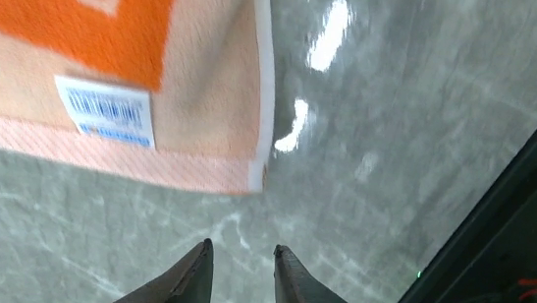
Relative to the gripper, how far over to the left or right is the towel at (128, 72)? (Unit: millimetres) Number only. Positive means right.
-46
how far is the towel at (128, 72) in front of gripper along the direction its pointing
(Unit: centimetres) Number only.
5
